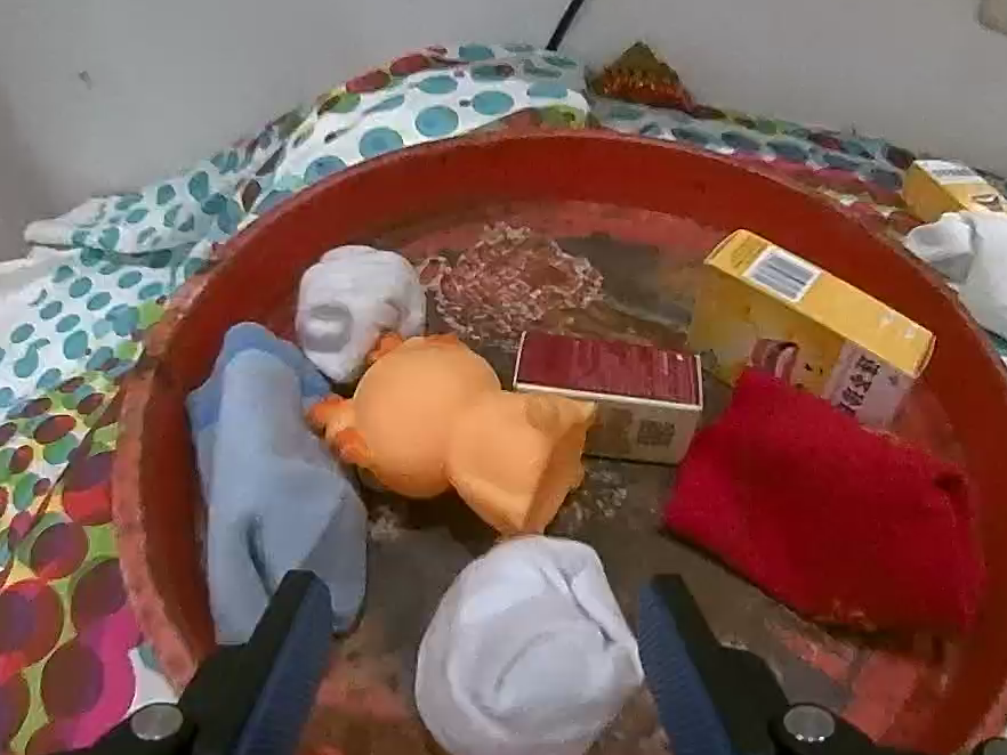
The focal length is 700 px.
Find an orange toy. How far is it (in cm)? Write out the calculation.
Location: (426, 420)
Endpoints: (419, 497), (486, 362)
Apparent size = √((486 - 419)² + (497 - 362)²) = 151 px
Physical size ≈ 4.7 cm
Distance from the camera = focal length × physical size / apparent size = 700 × 4.7 / 151 = 21.8 cm
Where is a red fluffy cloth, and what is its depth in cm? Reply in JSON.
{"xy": [858, 528], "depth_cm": 18.0}
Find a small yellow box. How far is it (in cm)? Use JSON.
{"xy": [775, 313], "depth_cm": 23.0}
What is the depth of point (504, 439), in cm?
19.3
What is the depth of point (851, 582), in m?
0.183
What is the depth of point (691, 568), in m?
0.214
